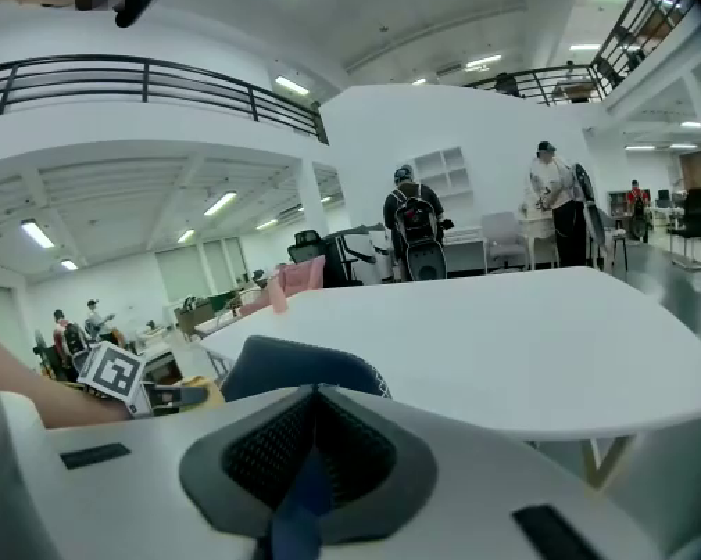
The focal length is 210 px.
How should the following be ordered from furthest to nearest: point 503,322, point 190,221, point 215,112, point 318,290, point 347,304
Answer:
point 190,221 > point 215,112 > point 318,290 > point 347,304 > point 503,322

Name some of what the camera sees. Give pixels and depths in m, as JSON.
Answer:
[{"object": "white table", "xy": [499, 336], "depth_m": 0.331}]

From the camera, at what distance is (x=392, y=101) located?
284.8cm

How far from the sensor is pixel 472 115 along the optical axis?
2435 mm

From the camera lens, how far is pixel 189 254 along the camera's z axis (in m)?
4.476

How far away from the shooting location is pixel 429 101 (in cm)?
261.7

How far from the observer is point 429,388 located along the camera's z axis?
0.258m

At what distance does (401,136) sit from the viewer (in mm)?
2944

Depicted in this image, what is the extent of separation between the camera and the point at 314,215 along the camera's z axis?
3105mm

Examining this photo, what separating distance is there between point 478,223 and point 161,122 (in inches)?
156.05

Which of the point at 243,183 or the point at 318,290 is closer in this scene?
the point at 318,290

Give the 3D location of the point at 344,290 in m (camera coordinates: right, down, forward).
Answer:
(-0.023, 0.046, 0.909)

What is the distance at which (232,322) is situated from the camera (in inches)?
71.08

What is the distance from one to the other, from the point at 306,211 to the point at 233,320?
2.037m

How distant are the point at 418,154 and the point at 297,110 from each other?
8.417 ft

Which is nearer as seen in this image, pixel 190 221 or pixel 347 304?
pixel 347 304

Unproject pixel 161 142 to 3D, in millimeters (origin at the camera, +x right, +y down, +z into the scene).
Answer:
(-1702, -1331, 1256)

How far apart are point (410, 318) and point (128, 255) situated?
6.125m
